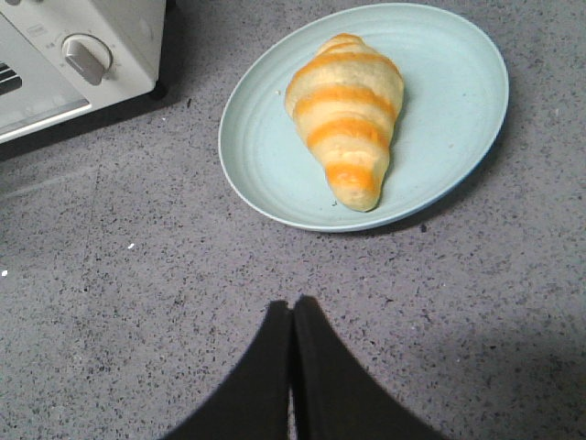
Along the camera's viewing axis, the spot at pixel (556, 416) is twenty centimetres out.
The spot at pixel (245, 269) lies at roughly thirty centimetres from the camera.
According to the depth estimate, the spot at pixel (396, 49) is thirty-five centimetres from the camera.
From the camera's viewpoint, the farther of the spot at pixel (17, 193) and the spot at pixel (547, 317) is the spot at pixel (17, 193).
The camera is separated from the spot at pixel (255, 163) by thirty-four centimetres.
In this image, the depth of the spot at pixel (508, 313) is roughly twenty-three centimetres.
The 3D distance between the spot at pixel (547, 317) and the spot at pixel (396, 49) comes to twenty-two centimetres.
